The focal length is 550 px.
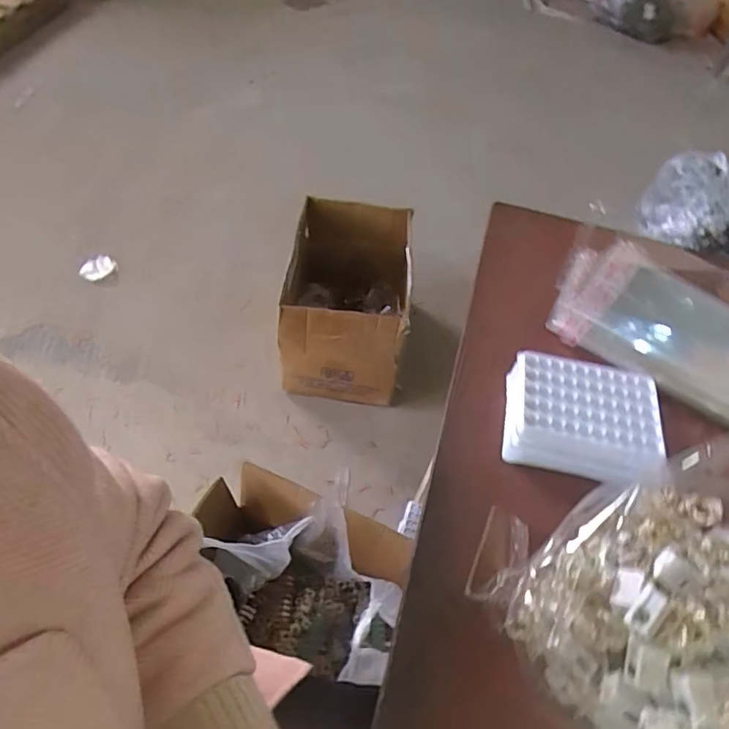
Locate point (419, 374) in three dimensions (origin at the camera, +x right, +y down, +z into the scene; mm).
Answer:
(141, 25, 1396)

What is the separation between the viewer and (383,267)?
1.409 meters

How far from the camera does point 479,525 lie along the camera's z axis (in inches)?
17.65

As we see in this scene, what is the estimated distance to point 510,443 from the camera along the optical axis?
1.538 ft

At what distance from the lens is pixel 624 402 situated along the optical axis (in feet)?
1.618

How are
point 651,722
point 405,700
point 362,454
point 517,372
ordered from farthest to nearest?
point 362,454 → point 517,372 → point 405,700 → point 651,722

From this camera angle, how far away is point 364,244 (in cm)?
138.5

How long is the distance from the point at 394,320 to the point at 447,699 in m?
0.796

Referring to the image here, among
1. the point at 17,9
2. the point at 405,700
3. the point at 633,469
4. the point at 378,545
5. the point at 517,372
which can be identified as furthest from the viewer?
the point at 17,9

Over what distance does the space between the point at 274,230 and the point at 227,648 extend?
1.344 metres

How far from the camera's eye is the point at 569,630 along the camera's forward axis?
34.8 cm

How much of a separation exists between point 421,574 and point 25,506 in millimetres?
299

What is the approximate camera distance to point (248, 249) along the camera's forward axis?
1605 millimetres

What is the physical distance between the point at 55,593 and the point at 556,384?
41.2 centimetres

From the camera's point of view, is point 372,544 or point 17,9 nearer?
point 372,544

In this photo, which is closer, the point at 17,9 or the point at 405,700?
the point at 405,700

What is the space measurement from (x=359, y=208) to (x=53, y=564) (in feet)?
3.903

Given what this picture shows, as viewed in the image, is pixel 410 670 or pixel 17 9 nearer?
pixel 410 670

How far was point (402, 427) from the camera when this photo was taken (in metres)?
1.350

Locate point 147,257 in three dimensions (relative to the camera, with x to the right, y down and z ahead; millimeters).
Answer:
(-665, -328, 1672)

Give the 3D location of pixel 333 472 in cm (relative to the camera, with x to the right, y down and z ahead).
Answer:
(-6.9, 23.9, 120.9)

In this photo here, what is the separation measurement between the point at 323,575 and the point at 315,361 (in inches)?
18.44

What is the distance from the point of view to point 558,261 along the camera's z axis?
2.038 feet
